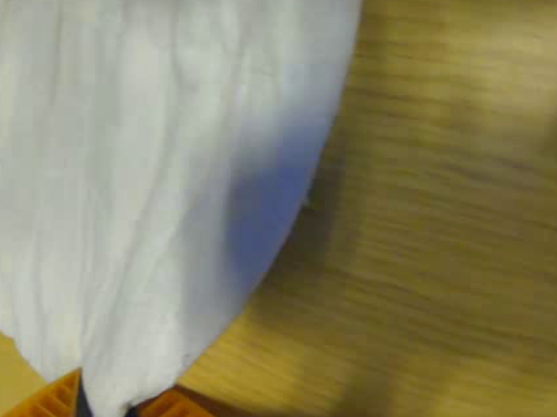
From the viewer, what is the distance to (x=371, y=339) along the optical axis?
93 mm

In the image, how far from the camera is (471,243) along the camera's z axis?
0.081m

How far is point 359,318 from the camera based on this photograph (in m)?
0.094

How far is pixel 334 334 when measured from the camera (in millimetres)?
97

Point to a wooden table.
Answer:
[495,231]
